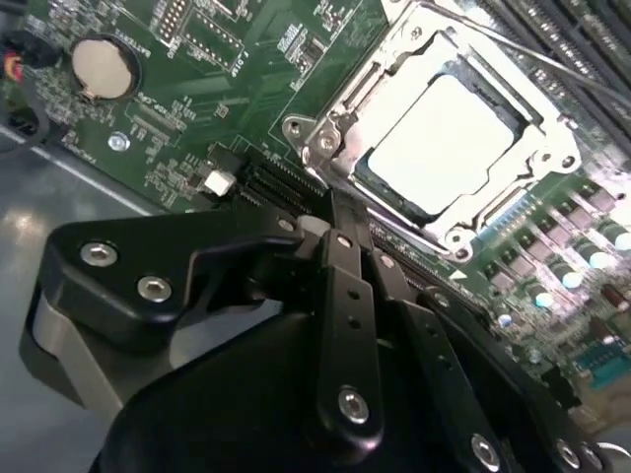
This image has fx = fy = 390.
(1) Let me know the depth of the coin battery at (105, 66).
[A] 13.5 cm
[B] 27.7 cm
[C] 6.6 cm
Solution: A
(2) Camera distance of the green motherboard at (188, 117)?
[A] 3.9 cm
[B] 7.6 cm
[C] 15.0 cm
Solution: C
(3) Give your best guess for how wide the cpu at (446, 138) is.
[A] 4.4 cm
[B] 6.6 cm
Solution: A
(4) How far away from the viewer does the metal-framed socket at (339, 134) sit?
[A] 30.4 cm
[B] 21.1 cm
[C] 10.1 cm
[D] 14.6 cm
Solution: D
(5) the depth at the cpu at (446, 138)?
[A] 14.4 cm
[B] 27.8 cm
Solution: A
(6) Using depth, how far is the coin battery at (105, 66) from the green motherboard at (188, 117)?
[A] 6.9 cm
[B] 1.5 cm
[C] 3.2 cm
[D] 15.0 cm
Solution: C
